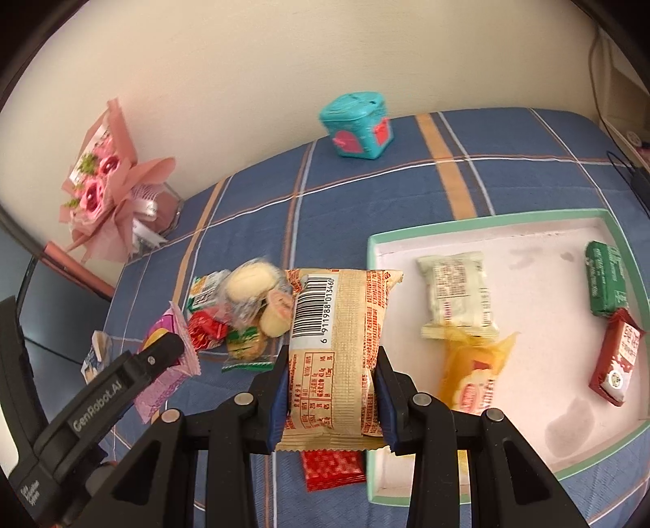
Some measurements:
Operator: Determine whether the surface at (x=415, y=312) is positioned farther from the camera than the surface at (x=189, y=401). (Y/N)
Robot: N
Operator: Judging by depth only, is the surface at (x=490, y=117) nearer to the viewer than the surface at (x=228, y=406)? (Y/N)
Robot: N
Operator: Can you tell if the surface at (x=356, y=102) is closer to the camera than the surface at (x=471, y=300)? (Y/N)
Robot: N
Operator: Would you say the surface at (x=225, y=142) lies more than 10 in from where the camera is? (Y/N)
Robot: Y
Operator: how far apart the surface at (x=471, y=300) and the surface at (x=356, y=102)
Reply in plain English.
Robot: Close to 11.2 in.
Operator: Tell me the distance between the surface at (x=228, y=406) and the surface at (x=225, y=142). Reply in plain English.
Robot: ~21.6 in
